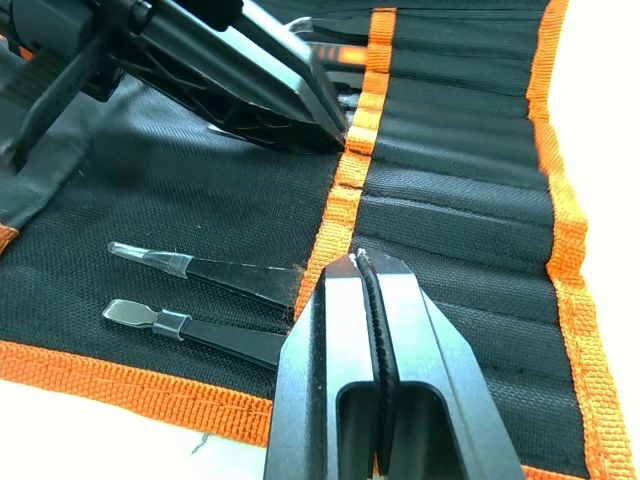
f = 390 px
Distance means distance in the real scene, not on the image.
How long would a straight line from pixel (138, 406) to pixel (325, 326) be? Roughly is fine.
5 centimeters
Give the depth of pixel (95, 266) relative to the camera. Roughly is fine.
11 centimeters
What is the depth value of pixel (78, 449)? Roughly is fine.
8 centimeters
